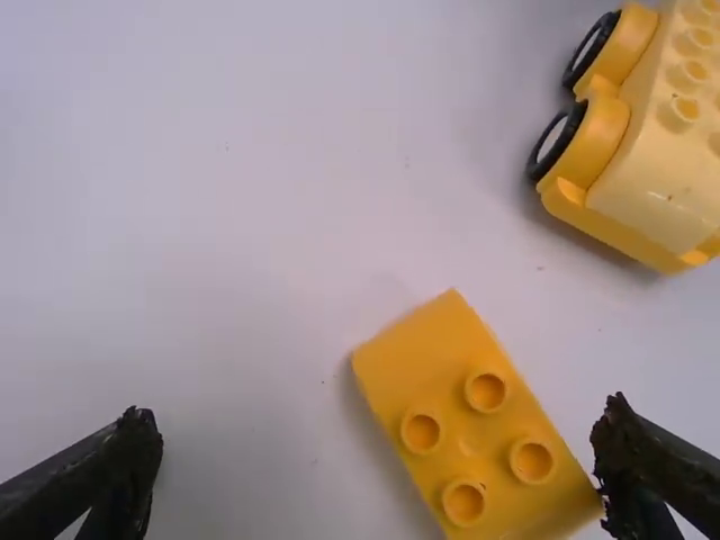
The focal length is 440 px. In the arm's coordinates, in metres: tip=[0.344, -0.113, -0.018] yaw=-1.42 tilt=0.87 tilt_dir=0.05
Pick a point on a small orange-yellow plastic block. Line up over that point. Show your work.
Small orange-yellow plastic block: pixel (450, 387)
Spot straight below the gripper: (362, 438)
Error right in the picture ≈ 0.018 m
Error up in the picture ≈ 0.009 m
Picture right, in the arm's axes = (cos(yaw), sin(yaw)) = (cos(-1.42), sin(-1.42)) = (0.150, -0.989)
Picture up, in the arm's axes = (-sin(yaw), cos(yaw)) = (0.989, 0.150)
Move = error right * picture right + error up * picture up = 0.018 * (0.150, -0.989) + 0.009 * (0.989, 0.150) = (0.012, -0.016) m
Goal = tip + move = (0.344, -0.113) + (0.012, -0.016) = (0.356, -0.129) m
Distance to move = sqrt(0.012^2 + (-0.016)^2) = 0.02000 m
Lined up to begin with (within 0.02 m)? 0.02000 >= 0.02, so no
